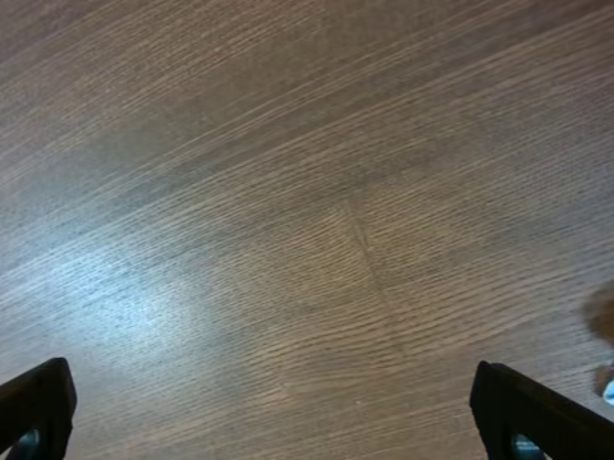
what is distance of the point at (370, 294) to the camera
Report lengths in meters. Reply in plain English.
The depth of the point at (370, 294) is 0.242 meters.
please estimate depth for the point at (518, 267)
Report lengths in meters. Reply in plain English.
In this image, the depth of the point at (518, 267) is roughly 0.229 meters.
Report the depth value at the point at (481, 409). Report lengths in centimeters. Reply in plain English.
The point at (481, 409) sits 9.5 centimeters from the camera.
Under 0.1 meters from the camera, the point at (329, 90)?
No
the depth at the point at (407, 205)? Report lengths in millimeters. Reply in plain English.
The camera sees the point at (407, 205) at a depth of 235 millimeters.
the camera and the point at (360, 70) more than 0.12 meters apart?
Yes
